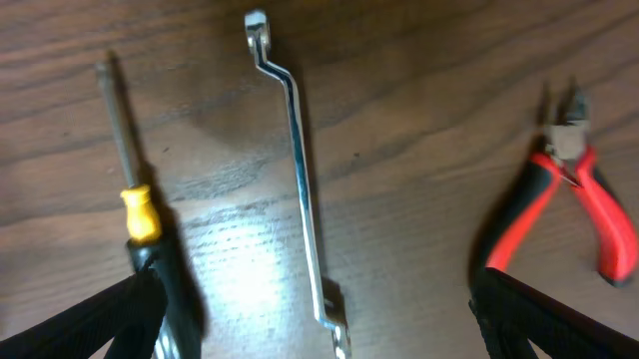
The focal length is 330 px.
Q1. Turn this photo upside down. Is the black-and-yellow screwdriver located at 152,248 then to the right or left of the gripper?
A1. Right.

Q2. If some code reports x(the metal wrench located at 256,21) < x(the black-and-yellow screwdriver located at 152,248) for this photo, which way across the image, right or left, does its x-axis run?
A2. Left.

